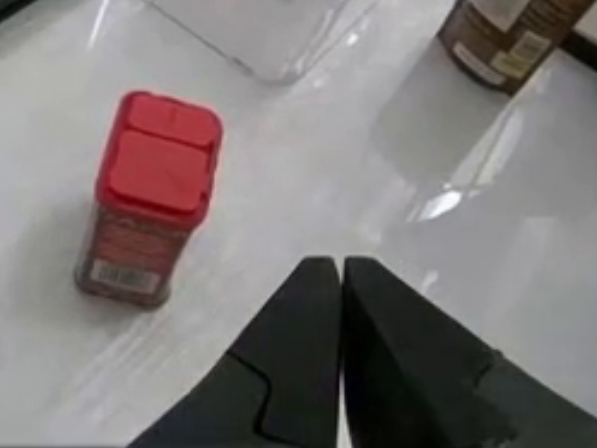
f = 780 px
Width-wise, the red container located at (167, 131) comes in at 4 cm.
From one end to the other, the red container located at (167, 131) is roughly 10 cm.
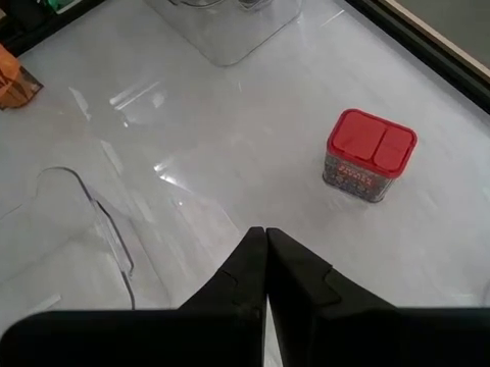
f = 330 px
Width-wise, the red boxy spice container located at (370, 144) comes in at 7 cm.
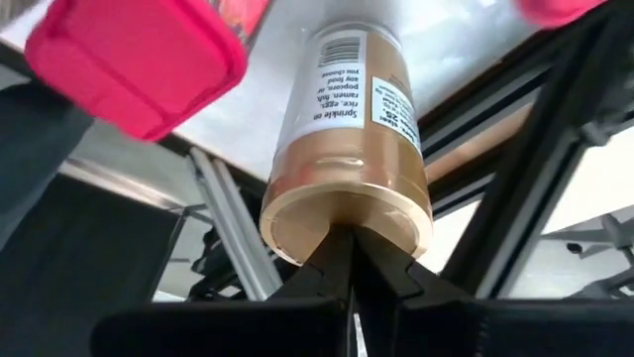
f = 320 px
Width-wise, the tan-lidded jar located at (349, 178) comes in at 5 cm.
